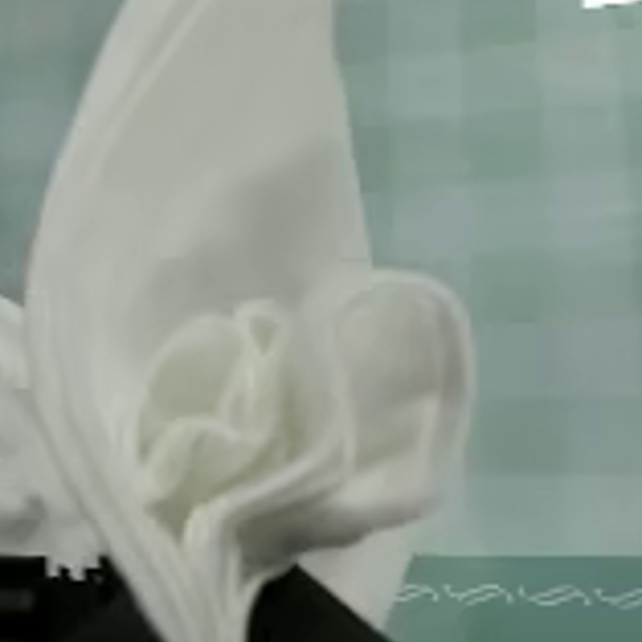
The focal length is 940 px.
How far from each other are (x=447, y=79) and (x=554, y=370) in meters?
0.18

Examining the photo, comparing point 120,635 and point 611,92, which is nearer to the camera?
point 120,635

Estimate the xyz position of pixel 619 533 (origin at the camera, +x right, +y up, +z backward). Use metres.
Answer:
(0.142, -0.103, -0.465)

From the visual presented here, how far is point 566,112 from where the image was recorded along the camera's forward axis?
0.53m

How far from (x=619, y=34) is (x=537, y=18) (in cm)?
4.4

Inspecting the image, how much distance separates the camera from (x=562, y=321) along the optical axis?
0.50 metres

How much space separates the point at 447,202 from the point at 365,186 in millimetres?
46

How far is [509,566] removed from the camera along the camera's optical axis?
1.534 feet

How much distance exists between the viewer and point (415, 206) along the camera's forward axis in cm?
53.1

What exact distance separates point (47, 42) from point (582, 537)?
436mm

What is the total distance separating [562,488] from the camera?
47.5 cm

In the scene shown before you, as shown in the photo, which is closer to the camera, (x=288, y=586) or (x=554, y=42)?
(x=288, y=586)

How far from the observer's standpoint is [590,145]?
1.721 feet

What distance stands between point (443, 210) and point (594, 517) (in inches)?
7.04

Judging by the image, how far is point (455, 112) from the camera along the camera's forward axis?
542mm

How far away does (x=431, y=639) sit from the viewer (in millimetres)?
462

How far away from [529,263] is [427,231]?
5.6 centimetres

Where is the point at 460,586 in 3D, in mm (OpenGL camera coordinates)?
(68, -132, -467)

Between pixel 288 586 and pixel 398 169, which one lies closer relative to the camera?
pixel 288 586

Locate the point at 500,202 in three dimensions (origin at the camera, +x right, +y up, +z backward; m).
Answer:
(0.096, 0.063, -0.524)

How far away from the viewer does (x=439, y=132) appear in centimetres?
54.1
